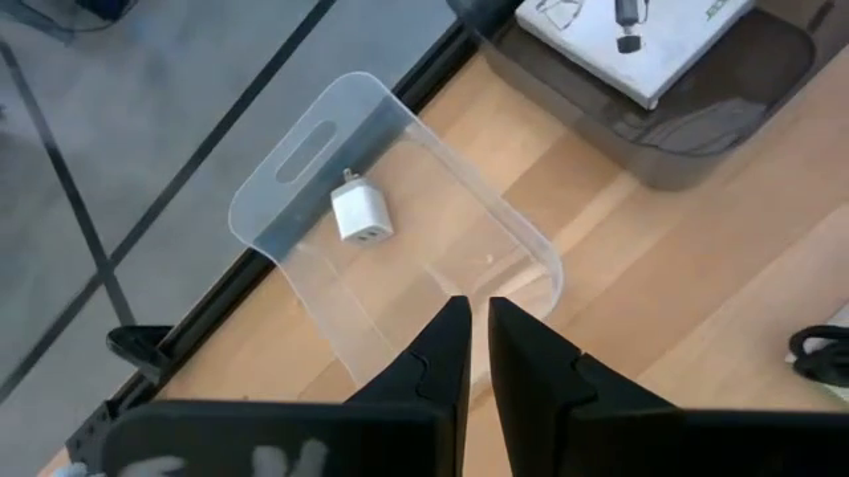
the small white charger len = 6 centimetres.
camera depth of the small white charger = 30 centimetres.
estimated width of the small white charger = 4 centimetres.
